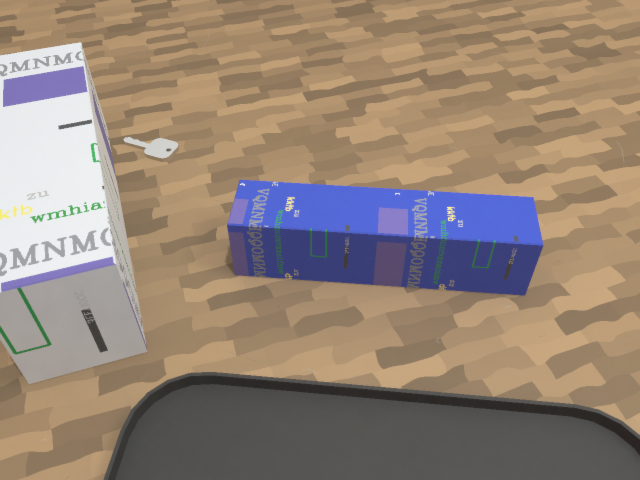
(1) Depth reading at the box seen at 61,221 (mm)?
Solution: 319 millimeters
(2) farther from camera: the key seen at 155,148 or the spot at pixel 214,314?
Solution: the key seen at 155,148
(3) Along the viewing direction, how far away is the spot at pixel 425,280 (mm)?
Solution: 378 millimeters
